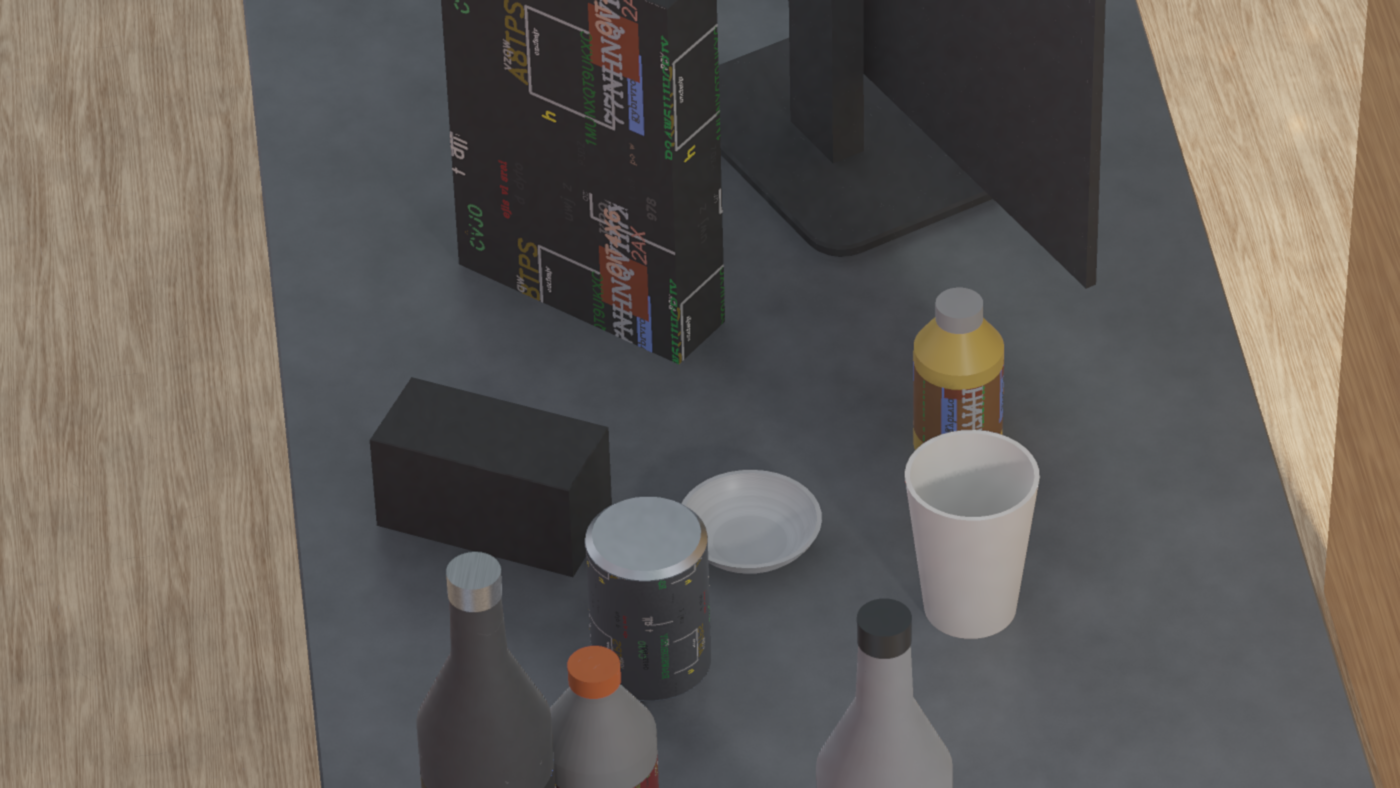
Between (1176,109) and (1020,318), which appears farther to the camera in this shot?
(1176,109)

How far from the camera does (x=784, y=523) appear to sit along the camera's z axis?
3.428 metres

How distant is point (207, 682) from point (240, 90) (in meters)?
0.787

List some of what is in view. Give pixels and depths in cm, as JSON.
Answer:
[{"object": "bottle", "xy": [957, 370], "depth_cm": 341.4}, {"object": "cup", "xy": [971, 528], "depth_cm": 327.6}]

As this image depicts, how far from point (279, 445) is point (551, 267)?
1.138 metres

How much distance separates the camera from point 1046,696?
10.872 ft

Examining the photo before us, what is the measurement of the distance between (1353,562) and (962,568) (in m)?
1.126

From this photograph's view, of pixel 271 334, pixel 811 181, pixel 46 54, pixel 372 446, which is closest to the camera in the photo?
pixel 372 446

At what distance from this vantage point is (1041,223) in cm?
350.7

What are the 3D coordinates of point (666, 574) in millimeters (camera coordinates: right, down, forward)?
(-20, 108, 3247)

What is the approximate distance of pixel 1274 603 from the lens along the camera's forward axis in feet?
11.059

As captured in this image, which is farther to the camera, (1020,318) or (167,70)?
(167,70)

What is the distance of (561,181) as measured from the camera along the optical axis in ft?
11.539

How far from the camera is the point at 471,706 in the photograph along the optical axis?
300.7cm

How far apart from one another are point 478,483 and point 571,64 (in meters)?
0.279

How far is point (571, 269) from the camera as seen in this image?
3563mm

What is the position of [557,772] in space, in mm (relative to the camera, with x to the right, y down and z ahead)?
(-82, 217, 3108)

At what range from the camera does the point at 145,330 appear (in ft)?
15.723
